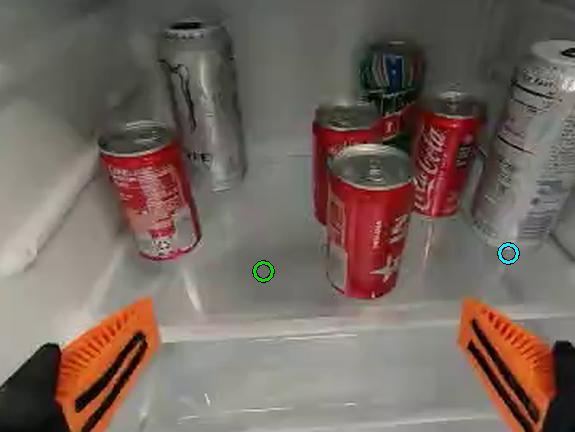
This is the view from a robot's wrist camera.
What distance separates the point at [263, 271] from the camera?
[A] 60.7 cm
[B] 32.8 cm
[B] 32.8 cm

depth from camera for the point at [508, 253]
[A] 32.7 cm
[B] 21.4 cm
[A] 32.7 cm

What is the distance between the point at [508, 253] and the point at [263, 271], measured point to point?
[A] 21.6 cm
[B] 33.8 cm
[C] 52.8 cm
[A] 21.6 cm

